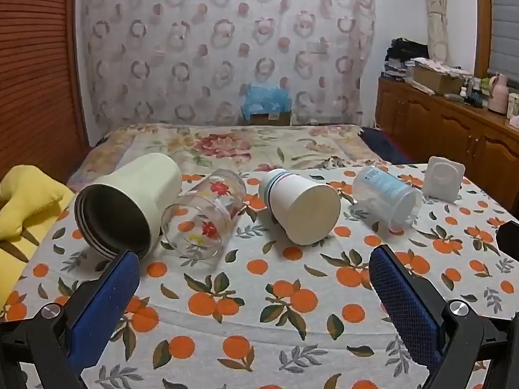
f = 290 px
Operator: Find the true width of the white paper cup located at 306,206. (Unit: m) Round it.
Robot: 0.06 metres
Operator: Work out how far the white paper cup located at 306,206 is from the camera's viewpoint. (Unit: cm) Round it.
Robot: 28 centimetres
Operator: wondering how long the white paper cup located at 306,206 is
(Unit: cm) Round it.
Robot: 9 centimetres
